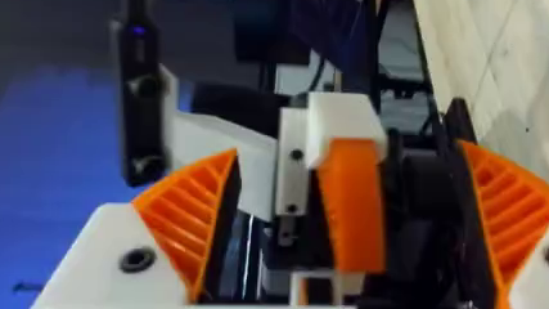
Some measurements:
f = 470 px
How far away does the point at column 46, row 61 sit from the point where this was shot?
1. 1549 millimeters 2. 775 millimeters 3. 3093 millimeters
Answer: 3
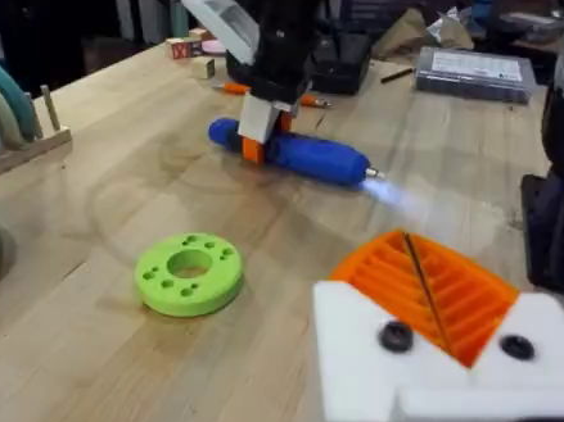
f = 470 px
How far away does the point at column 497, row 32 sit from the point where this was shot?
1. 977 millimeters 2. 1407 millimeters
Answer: 2
